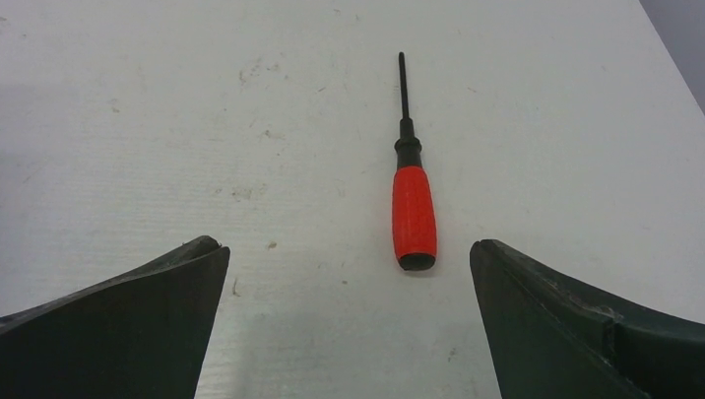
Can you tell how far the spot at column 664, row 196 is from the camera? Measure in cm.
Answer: 26.9 cm
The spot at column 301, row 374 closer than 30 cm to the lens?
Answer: yes
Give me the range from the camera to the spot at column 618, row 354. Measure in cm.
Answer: 7.0 cm
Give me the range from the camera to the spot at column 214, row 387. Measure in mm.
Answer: 188 mm
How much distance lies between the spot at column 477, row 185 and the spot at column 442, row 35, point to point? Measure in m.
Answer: 0.134 m
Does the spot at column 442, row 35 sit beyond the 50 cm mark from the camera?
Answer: no
